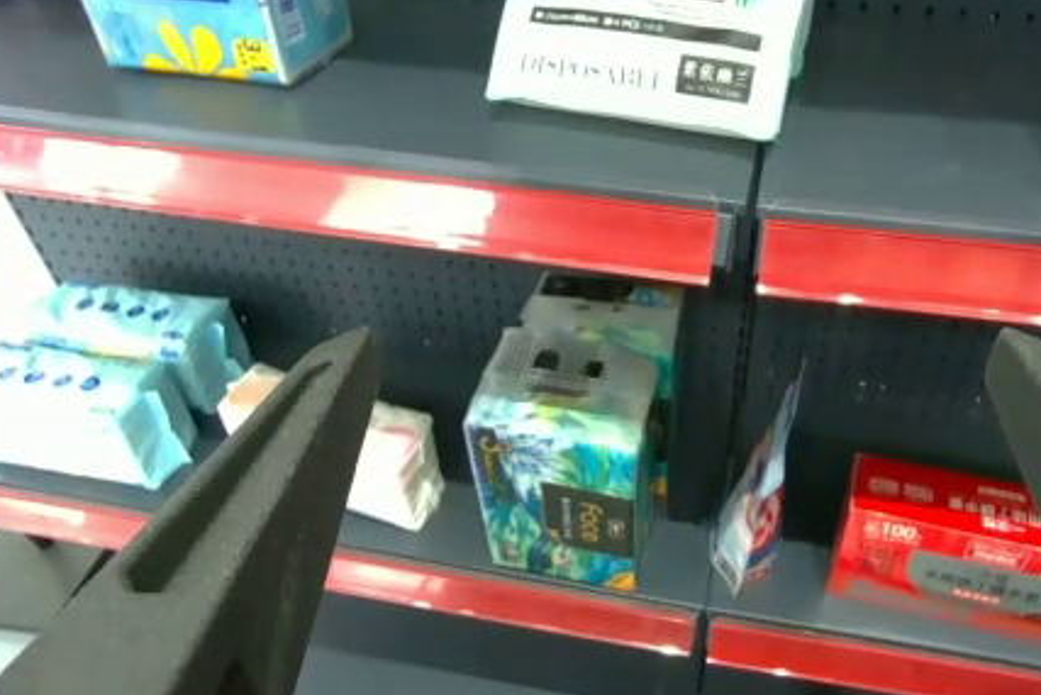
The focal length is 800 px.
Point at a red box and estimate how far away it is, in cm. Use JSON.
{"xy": [947, 542], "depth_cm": 63.4}
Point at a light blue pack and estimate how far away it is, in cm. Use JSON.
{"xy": [74, 413], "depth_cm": 72.7}
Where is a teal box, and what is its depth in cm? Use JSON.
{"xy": [208, 6], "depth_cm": 49.0}
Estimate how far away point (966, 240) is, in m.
0.41
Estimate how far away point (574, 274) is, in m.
0.73
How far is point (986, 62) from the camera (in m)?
0.57
